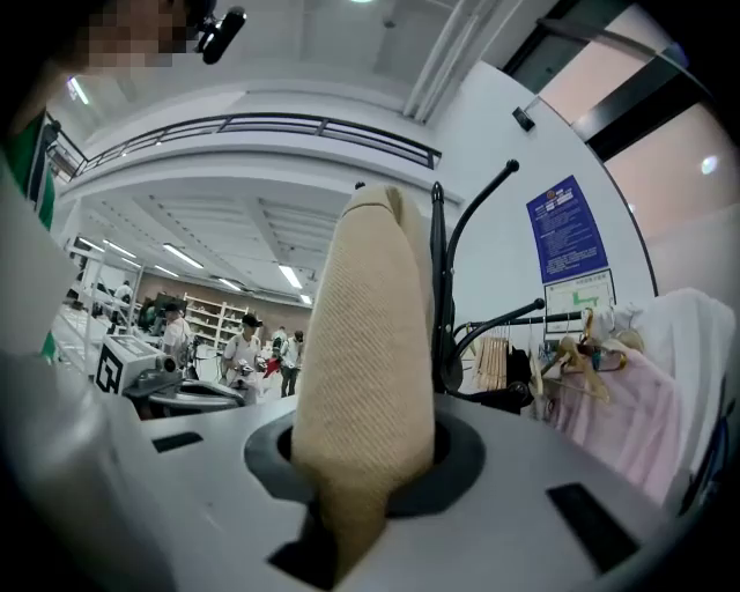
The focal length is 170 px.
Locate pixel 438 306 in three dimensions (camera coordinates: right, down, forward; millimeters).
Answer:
(104, 12, 253)

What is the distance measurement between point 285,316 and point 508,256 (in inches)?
208.83

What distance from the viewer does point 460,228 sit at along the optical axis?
0.264 m

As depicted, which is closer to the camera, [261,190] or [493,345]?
[493,345]

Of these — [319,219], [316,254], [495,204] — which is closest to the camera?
[495,204]

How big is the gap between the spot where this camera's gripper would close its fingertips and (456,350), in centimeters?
19.9

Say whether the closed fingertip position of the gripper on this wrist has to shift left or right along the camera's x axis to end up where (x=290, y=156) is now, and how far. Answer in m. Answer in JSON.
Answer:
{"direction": "left", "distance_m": 0.600}

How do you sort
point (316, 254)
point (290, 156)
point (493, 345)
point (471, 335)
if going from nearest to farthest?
point (471, 335) → point (493, 345) → point (290, 156) → point (316, 254)

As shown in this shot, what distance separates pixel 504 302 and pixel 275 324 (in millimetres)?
5389

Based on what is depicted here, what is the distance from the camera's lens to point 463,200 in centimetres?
126.6

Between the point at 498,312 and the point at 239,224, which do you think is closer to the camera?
the point at 498,312

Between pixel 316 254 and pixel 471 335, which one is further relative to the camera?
pixel 316 254

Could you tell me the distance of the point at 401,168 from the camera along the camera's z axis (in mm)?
1150

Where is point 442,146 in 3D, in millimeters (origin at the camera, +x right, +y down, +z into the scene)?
(909, -1925, 1691)

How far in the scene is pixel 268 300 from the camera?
4692 millimetres

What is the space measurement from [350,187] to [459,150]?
49.51 inches

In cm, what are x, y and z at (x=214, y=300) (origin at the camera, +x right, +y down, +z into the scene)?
(-486.4, 3.8, 439.6)

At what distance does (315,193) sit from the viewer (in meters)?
1.147

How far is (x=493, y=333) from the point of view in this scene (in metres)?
0.632

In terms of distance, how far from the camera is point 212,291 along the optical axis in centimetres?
440.0

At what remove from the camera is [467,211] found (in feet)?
0.823

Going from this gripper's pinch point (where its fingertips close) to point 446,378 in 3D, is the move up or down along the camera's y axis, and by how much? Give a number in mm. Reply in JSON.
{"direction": "down", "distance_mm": 64}

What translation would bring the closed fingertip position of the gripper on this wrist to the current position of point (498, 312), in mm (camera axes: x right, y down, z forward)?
(688, 21, 694)

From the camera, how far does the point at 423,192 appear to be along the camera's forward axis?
1268 millimetres

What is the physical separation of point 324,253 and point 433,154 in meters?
2.045

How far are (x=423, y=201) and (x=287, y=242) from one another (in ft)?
6.582

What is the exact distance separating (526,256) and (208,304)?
6.914 m
